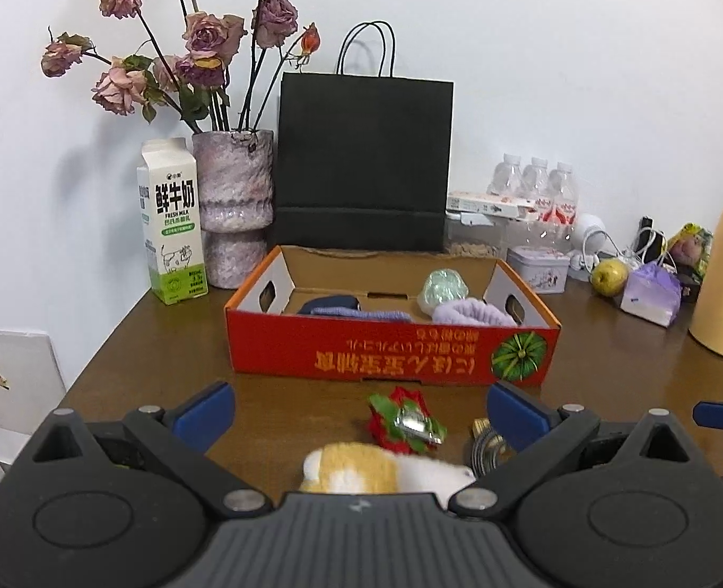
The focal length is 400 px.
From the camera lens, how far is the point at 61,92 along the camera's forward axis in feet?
1.704

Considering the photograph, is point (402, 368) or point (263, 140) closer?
point (402, 368)

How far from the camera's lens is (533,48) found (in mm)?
604

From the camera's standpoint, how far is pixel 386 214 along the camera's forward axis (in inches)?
22.92

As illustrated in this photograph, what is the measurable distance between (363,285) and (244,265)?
0.185 metres

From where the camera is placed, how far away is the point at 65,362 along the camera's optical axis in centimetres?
72.5

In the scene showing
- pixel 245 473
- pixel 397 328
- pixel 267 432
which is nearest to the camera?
pixel 245 473

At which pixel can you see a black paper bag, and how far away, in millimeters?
[364, 162], 553 millimeters

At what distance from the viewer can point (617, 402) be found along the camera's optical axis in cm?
35.1

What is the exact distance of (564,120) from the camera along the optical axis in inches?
26.21

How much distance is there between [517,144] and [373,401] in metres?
0.608

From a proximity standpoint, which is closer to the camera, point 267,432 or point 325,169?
point 267,432

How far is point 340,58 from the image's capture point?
58.0 cm

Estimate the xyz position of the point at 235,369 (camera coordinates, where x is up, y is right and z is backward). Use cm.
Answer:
(-7.7, -12.9, -38.7)

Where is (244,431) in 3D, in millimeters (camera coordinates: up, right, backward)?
(-116, -99, -311)

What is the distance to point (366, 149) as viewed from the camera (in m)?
0.547

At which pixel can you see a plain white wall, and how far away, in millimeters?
(576, 67), 622 millimeters

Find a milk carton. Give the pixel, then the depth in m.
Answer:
[171, 221], 0.498 m

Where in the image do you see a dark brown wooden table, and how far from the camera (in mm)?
(629, 374), 399 mm

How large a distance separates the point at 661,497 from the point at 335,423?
0.984ft

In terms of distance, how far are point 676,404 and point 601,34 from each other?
74.3cm
